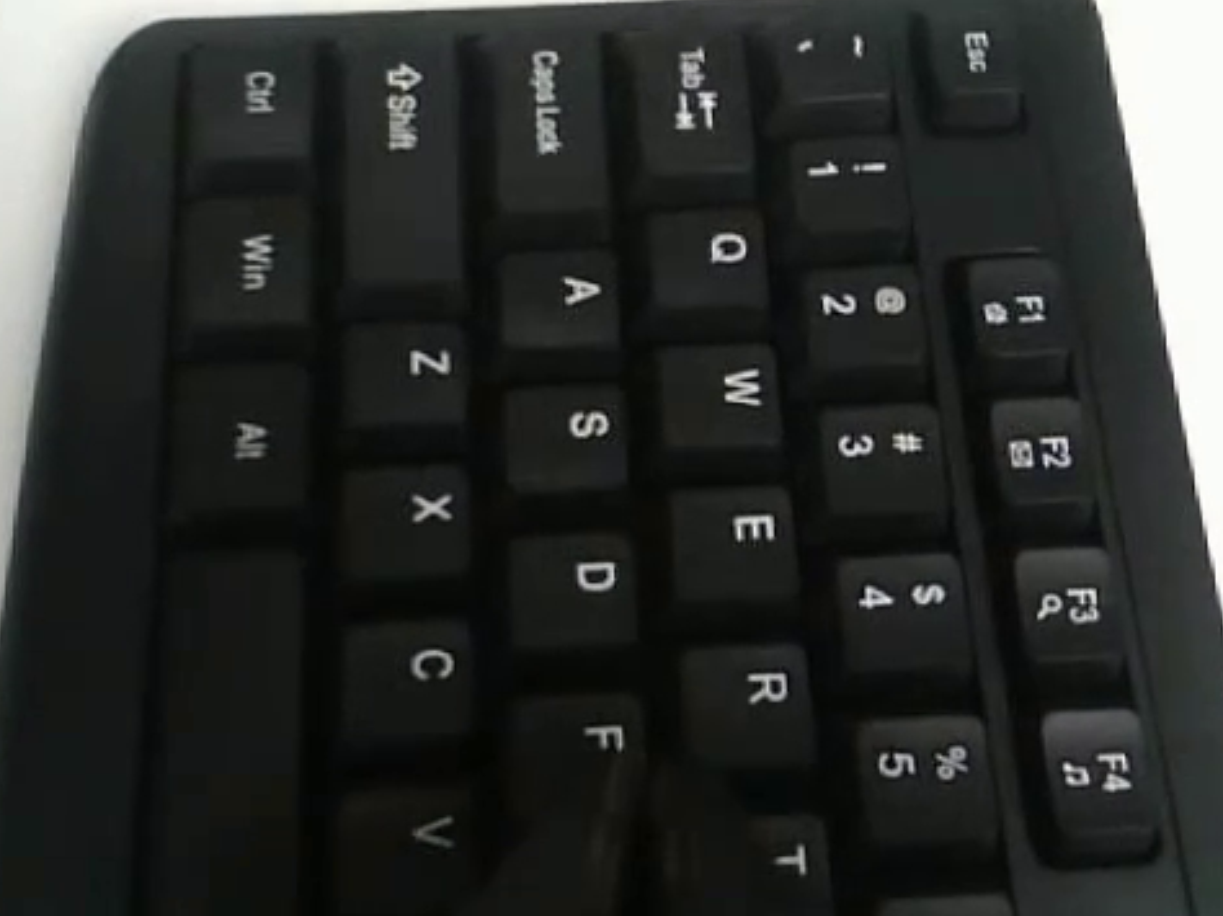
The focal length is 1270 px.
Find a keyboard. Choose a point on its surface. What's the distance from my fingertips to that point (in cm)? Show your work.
Where the fingertips would meet: pixel (637, 913), depth ≈ 12.0 cm
Keyboard: pixel (669, 378), depth ≈ 15.2 cm
Ahead = object depth - fingertip depth = 15.2 - 12.0 = 3.2 cm
Right of the fingertips ≈ 0.4 cm
Down from the fingertips ≈ -5.5 cm
Straight-line distance = √(ahead² + right² + down²) = √(3.2² + 0.4² + (-5.5)²) = 6.4 cm
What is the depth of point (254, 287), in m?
0.15
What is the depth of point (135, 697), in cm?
14.3
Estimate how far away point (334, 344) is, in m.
0.15
